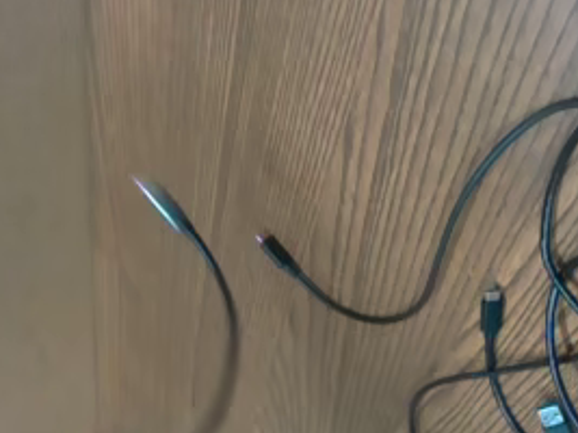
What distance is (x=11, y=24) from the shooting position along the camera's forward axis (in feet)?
1.72

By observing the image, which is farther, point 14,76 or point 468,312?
point 14,76

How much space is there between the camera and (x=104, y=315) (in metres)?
0.82

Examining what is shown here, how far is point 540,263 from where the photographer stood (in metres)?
0.36

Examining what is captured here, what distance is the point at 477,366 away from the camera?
422 millimetres

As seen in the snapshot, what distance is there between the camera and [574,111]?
0.31 meters

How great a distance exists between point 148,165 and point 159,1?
0.15 m

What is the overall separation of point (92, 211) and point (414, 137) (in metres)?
0.42

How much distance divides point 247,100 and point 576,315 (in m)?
0.24

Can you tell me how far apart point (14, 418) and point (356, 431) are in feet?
1.65

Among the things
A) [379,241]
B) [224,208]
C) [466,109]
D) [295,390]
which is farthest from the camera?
[295,390]

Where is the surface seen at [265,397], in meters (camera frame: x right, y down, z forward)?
(-0.020, 0.163, 0.630)

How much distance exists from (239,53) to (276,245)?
142 millimetres

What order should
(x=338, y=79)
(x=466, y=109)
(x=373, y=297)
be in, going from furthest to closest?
(x=373, y=297), (x=338, y=79), (x=466, y=109)

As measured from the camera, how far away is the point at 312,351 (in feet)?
1.78

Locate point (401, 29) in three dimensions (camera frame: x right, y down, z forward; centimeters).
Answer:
(5.7, -9.4, 35.6)

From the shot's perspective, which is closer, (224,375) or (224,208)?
(224,208)

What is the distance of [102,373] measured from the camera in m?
0.92

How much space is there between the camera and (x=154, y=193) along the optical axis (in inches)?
23.88

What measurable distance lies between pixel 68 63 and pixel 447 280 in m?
0.36

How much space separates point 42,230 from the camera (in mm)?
688

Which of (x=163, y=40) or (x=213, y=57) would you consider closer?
(x=213, y=57)

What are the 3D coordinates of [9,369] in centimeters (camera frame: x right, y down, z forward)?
(-30.9, 17.1, 79.3)
